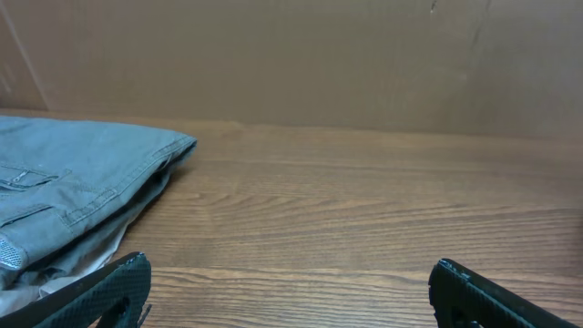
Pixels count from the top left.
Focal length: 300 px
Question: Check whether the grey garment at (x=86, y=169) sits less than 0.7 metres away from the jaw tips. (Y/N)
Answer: Y

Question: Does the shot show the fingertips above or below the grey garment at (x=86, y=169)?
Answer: below

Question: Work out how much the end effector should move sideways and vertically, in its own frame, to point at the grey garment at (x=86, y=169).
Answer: left by 0.212 metres, down by 0.064 metres

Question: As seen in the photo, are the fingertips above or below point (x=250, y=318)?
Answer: above

